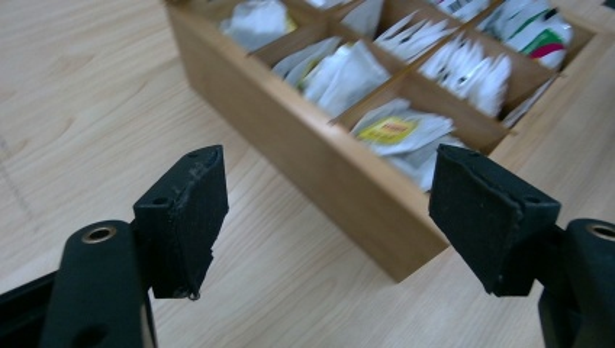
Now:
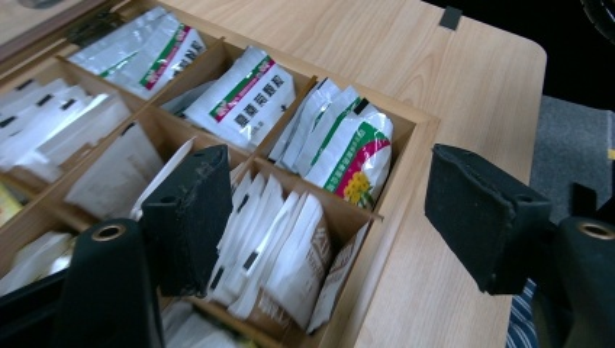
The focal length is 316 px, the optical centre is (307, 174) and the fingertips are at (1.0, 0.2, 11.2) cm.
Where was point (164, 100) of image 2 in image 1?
out of view
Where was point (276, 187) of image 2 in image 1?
[479, 48]
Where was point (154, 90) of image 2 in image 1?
out of view
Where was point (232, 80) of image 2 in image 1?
out of view
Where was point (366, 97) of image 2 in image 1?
[556, 8]
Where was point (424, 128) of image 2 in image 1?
[604, 37]
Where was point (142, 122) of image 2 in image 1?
out of view
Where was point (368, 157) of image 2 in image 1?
[547, 52]
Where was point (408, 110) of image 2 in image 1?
[590, 24]
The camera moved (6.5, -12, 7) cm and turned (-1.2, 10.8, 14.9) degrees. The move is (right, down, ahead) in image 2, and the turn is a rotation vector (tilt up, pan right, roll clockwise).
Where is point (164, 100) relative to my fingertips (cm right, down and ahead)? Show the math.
Same point in image 1: out of view, so can't triangulate
Depth ~ 18.3 cm
Right of the camera = (x - centre x) * depth / focal length = (164 - 307) * 18.3 / 316 = -8.3 cm
Down from the camera = (y - centre y) * depth / focal length = (100 - 174) * 18.3 / 316 = -4.3 cm
From the fingertips = (right, down, depth) - fingertips = (-8.3, -4.3, 18.3) - (1.0, 0.2, 11.2) = (-9.3, -4.5, 7.1) cm
Would closing now pinch that exact spot? no
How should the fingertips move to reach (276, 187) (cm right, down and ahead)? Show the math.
Same point in image 1: (479, 48)
Lens distortion: small
With the camera's turn undone = (479, 48) rotated by (1.2, -10.8, -14.9) degrees = (375, 19)
Disparity in y = 19 - 187 = -168 px
Pixels from centre = 19 - 174 = -155 px
Depth = (focal length * move down - pixels from centre * move ahead) / disparity = (316 * (-12) - (-155) * 7) / (-168) = (-3792 - (-1085)) / (-168) = -2707 / (-168) = 16.1 cm
Right of the camera = (x - centre x) * depth / focal length = (276 - 307) * 16.1 / 316 = -1.6 cm
Down from the camera = (y - centre y) * depth / focal length = (187 - 174) * 16.1 / 316 = 0.7 cm
From the fingertips = (right, down, depth) - fingertips = (-1.6, 0.7, 16.1) - (1.0, 0.2, 11.2) = (-2.6, 0.5, 4.9) cm
Would closing now pinch that exact spot? no
